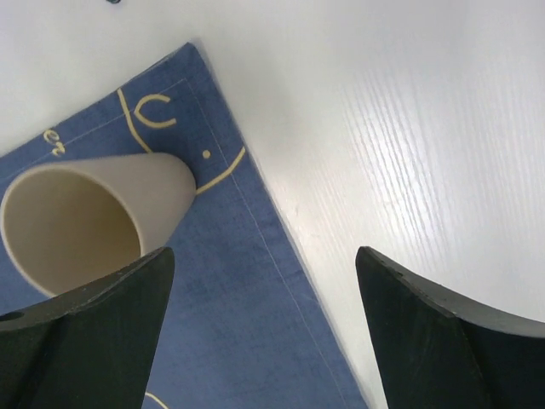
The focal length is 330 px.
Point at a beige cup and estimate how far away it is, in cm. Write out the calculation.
Pixel: (77, 221)
Endpoints: (5, 247), (191, 173)
Size in the image = √((191 − 5)² + (247 − 173)²) = 200 px
Physical size ≈ 13.9 cm
Depth = focal length × physical size ÷ size in the image = 330 × 13.9 ÷ 200 = 22.9 cm
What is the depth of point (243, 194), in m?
0.297
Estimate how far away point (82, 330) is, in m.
0.077
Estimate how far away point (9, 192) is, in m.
0.182
